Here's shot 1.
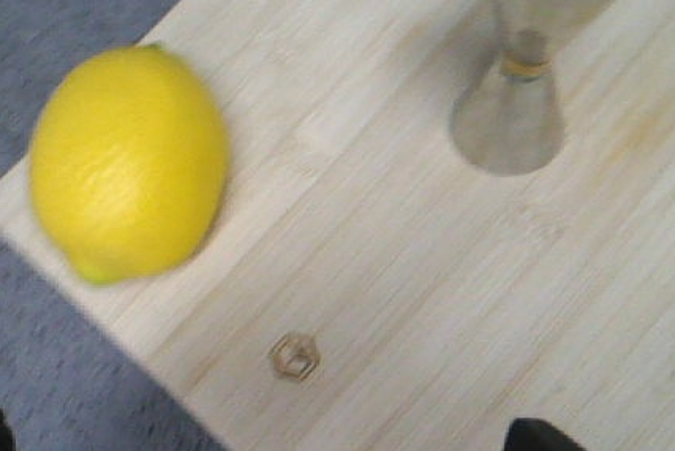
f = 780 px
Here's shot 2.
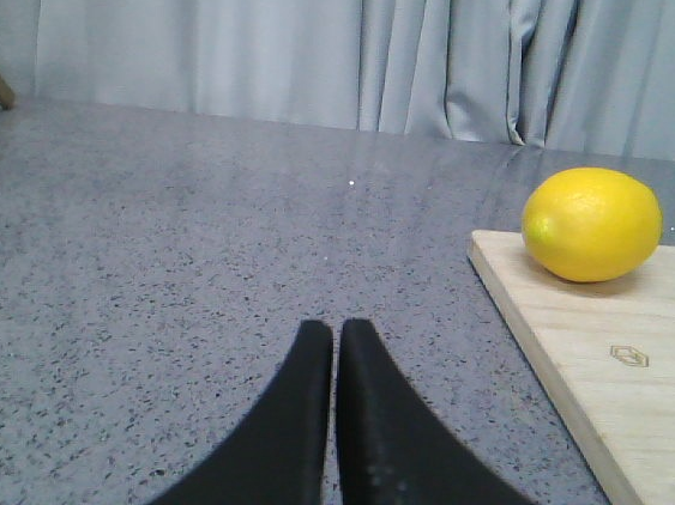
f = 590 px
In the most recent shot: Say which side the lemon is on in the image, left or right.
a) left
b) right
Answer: b) right
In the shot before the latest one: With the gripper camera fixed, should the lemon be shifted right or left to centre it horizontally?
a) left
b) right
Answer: b) right
